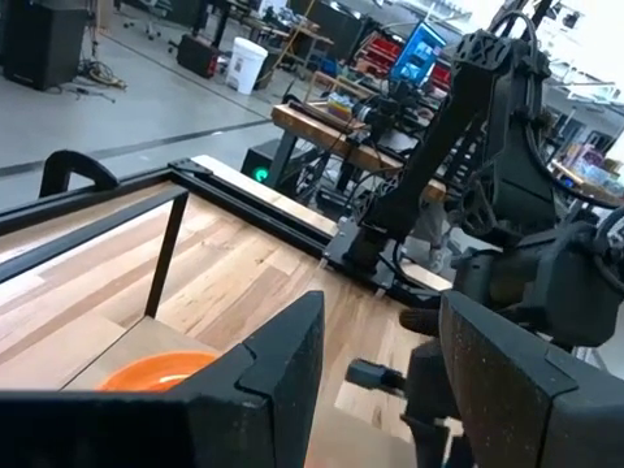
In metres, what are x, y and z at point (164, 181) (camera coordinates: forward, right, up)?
(0.766, -0.257, 0.093)

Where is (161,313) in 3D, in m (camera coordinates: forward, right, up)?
(0.488, -0.167, -0.090)

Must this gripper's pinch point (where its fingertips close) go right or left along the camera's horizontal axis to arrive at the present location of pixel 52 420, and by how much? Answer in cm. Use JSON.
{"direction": "left", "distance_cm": 4.1}

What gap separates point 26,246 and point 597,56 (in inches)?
211.22

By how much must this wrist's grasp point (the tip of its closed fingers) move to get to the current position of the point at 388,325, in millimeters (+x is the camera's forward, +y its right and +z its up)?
(540, 99, -123)

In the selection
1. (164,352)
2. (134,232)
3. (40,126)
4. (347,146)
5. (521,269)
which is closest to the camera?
(521,269)

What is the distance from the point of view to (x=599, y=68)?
4220mm

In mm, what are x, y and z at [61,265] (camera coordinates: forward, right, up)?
(497, -280, -36)

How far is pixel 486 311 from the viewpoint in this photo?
8.9cm

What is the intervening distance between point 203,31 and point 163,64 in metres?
0.714

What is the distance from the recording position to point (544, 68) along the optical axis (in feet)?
1.371

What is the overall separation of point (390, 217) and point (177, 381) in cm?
41.8

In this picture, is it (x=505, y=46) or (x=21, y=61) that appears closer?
(x=505, y=46)

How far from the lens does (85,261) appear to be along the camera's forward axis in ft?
1.692

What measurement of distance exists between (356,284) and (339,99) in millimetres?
1703

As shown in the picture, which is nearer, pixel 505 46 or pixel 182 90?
pixel 505 46

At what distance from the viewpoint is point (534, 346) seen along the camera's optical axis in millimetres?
71

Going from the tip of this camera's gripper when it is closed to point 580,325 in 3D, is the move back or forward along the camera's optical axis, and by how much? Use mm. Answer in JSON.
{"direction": "forward", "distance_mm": 137}

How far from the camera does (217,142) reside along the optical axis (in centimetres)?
385.8

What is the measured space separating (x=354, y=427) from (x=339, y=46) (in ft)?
16.218

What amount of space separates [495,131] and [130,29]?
6.607 meters

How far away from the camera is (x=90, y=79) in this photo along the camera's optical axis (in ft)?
12.834

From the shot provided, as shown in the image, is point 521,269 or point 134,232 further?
point 134,232

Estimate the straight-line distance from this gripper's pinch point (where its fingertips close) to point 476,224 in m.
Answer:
0.252

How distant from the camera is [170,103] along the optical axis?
4317 mm

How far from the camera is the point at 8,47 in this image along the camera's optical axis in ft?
10.202

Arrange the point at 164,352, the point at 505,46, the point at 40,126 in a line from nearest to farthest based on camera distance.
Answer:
the point at 164,352 → the point at 505,46 → the point at 40,126
